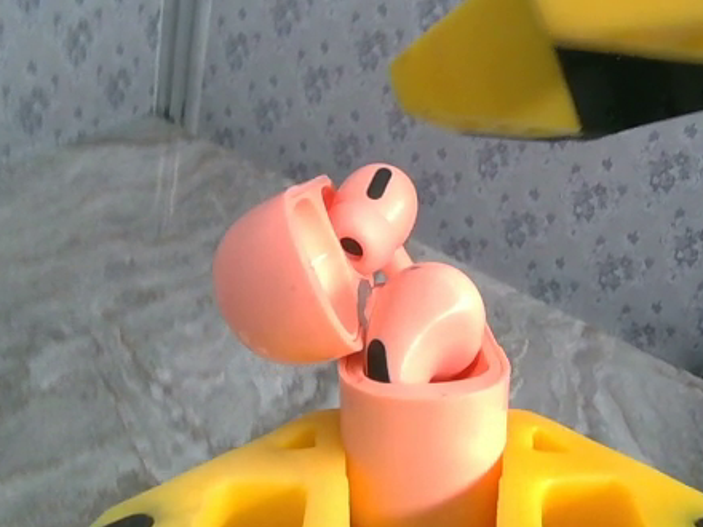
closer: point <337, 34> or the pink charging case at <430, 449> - The pink charging case at <430, 449>.
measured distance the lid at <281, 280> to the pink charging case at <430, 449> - 25 mm.
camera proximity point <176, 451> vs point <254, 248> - Point <254, 248>.
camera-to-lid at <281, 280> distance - 70 mm.
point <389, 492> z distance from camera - 73 mm.
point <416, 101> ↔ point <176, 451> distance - 325 mm.
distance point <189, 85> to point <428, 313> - 812 mm.
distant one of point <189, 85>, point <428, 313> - Point <189, 85>.
